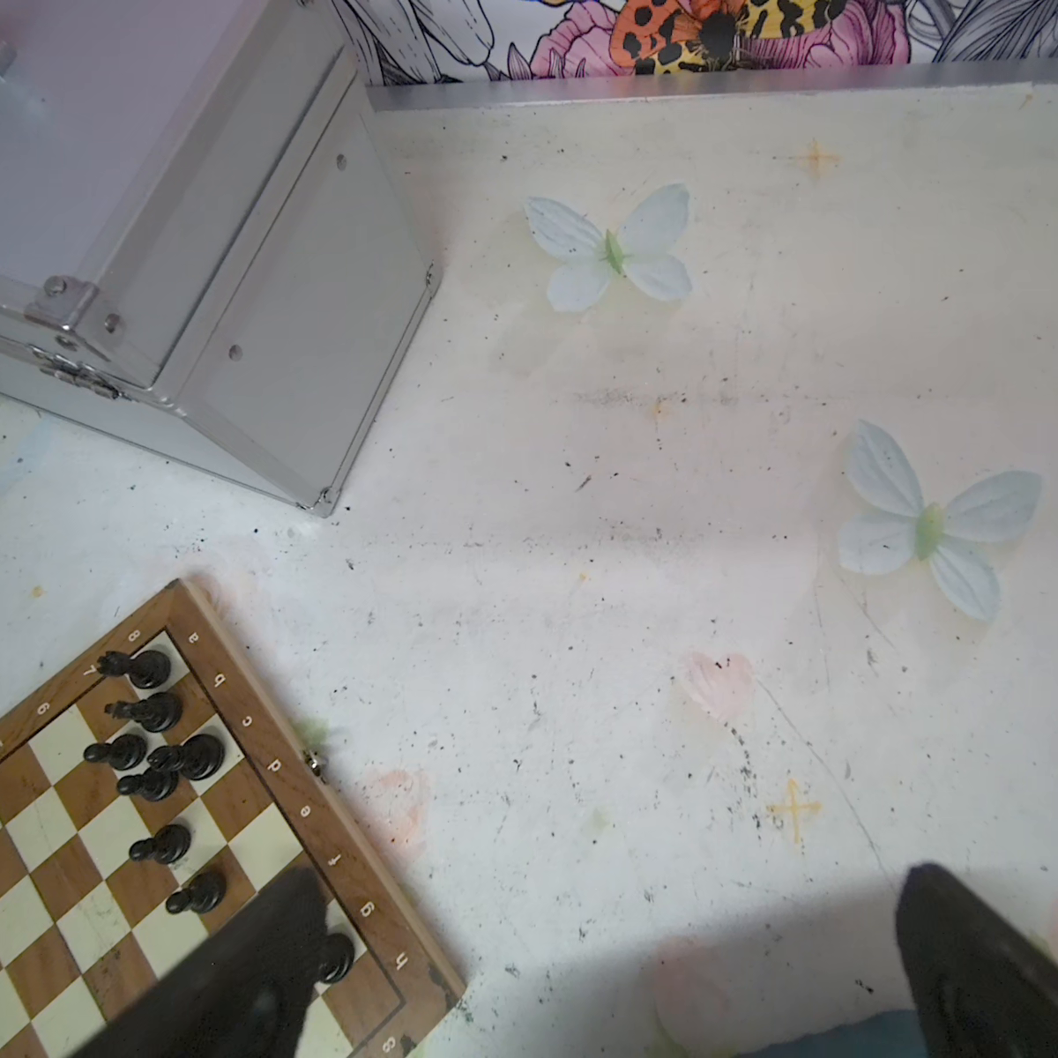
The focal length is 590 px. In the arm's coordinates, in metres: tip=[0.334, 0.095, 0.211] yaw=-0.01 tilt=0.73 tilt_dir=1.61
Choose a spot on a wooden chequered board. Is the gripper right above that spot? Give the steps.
Wooden chequered board: pixel (19, 909)
Where the gripper would land: (623, 785)
Gap right in the image ≈ -0.277 m
Gap up in the image ≈ -0.047 m
Image right, in the arm's axes = (cos(yaw), sin(yaw)) = (cos(-0.01), sin(-0.01)) = (1.000, -0.010)
Image up, in the arm's axes = (-sin(yaw), cos(yaw)) = (0.010, 1.000)
Move = gap right · image right + gap up · image up = -0.277 · (1.000, -0.010) + (-0.047) · (0.010, 1.000) = (-0.277, -0.044) m
New position = tip + move = (0.334, 0.095) + (-0.277, -0.044) = (0.057, 0.051) m
Length of the move = √((-0.277)² + (-0.044)²) = 0.280 m
Lined up (within 0.02 m)? 0.280 ≥ 0.02, so no
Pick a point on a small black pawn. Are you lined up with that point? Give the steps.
Small black pawn: pixel (201, 894)
Where the gripper would land: (623, 785)
Gap right in the image ≈ -0.188 m
Gap up in the image ≈ -0.039 m
Image right, in the arm's axes = (cos(yaw), sin(yaw)) = (cos(-0.01), sin(-0.01)) = (1.000, -0.010)
Image up, in the arm's axes = (-sin(yaw), cos(yaw)) = (0.010, 1.000)
Move = gap right · image right + gap up · image up = -0.188 · (1.000, -0.010) + (-0.039) · (0.010, 1.000) = (-0.188, -0.037) m
New position = tip + move = (0.334, 0.095) + (-0.188, -0.037) = (0.146, 0.058) m
Length of the move = √((-0.188)² + (-0.037)²) = 0.192 m
Lined up (within 0.02 m)? 0.192 ≥ 0.02, so no
